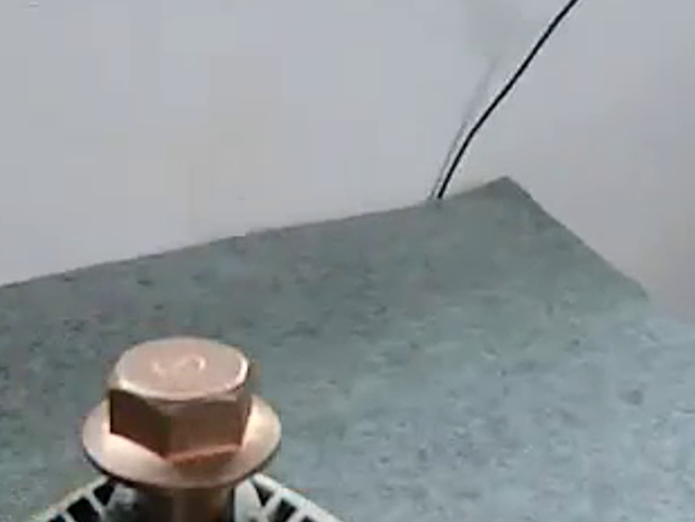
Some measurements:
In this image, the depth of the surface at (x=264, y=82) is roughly 596 millimeters.
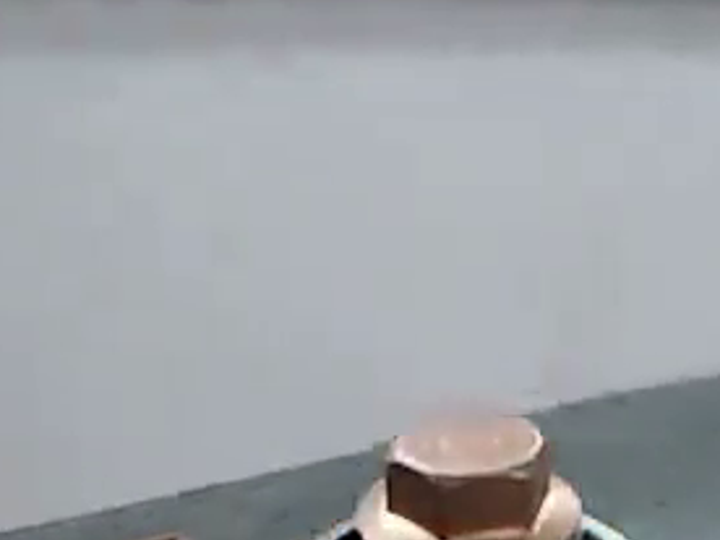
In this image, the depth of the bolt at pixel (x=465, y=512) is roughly 114 millimeters.
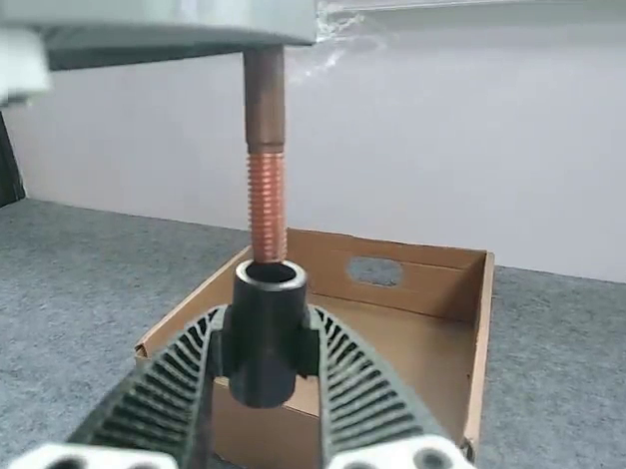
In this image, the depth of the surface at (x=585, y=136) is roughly 398 millimeters.
